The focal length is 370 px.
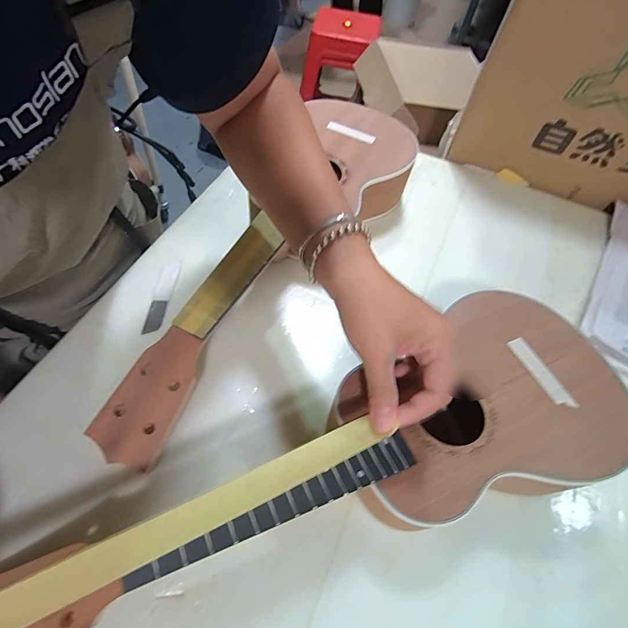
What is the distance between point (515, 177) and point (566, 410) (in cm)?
42.7

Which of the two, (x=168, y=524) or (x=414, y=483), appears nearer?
(x=168, y=524)

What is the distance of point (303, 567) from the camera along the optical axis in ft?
0.887

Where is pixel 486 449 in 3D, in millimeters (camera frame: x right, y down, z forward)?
(128, 104, 280)

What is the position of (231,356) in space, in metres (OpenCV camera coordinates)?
(-0.084, 0.045, 0.366)

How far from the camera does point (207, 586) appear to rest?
0.835 ft

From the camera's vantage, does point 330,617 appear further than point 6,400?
No

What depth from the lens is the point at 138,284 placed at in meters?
0.401

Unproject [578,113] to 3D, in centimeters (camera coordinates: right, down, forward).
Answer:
(33.5, -25.2, 53.3)

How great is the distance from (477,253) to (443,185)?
0.133 meters

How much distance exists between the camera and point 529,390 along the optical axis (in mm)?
313

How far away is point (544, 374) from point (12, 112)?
15.22 inches

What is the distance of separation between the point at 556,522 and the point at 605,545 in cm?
4.8

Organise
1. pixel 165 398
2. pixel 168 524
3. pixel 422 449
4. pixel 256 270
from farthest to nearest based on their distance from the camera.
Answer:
1. pixel 256 270
2. pixel 165 398
3. pixel 422 449
4. pixel 168 524

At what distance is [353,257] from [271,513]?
182 millimetres

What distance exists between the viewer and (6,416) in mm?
305

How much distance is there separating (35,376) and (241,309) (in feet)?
0.690

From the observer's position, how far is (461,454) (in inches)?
10.87

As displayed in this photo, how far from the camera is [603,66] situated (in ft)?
1.623

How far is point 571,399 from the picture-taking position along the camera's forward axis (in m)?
0.307

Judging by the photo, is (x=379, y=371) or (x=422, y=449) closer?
(x=379, y=371)

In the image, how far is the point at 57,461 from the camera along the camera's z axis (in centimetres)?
29.5

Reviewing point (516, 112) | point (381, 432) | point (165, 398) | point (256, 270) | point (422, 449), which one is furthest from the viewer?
point (516, 112)
